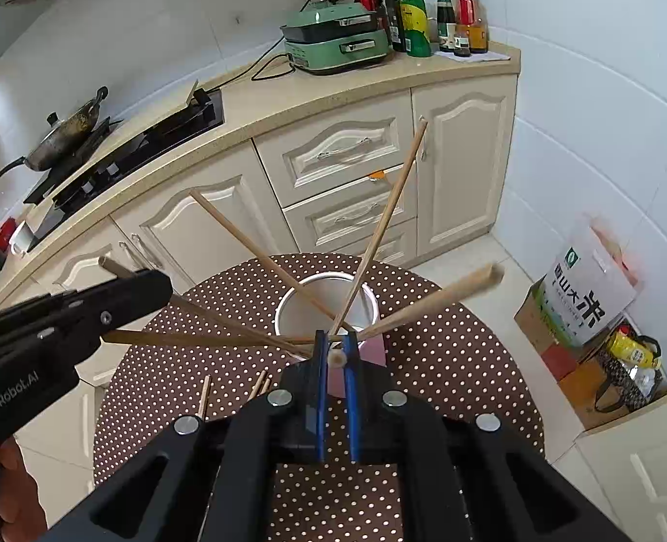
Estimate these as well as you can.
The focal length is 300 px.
Query: Work out which of pixel (x=135, y=376) and pixel (x=369, y=68) is closer to the camera.
Result: pixel (x=135, y=376)
Query: How far is pixel (x=533, y=244) from me, looking through this camera? No need to be exact. Spell it out.
Result: ninety-six centimetres
Query: Pixel (x=276, y=135) is how far from pixel (x=135, y=376)? No need to be exact. Spell it out.
Result: fifty-five centimetres
